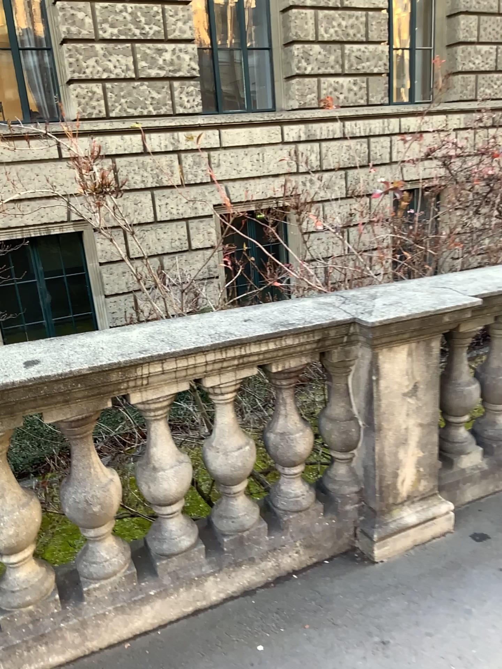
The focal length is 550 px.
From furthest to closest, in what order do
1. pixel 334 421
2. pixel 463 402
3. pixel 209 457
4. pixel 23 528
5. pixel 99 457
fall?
pixel 463 402 > pixel 334 421 > pixel 209 457 > pixel 99 457 > pixel 23 528

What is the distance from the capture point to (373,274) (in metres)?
2.32

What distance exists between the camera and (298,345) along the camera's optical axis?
1.91 m

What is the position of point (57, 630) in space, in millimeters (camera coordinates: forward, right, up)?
(1812, -631, -993)

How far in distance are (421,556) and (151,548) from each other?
1.09m

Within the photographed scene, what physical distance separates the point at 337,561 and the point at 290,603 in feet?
0.99

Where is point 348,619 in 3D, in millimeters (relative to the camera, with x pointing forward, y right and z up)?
(1950, 345, -1032)

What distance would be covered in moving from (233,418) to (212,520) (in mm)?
427

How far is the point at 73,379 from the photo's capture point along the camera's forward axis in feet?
5.13

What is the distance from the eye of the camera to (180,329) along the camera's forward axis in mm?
1819

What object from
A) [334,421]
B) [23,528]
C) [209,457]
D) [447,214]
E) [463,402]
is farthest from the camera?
[447,214]

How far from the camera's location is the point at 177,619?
6.55 ft

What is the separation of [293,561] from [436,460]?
0.82 m

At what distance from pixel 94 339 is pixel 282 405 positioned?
747 millimetres

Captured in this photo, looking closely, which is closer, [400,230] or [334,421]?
[334,421]

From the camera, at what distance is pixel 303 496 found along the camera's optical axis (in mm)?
2199

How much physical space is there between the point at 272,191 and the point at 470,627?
2.30 m

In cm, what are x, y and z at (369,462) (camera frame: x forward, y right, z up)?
(219, 47, -54)

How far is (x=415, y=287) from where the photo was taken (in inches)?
87.8

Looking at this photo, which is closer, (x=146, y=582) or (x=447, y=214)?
(x=146, y=582)

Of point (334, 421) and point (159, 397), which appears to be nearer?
point (159, 397)

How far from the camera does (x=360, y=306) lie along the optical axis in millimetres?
2012

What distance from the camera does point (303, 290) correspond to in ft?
8.02
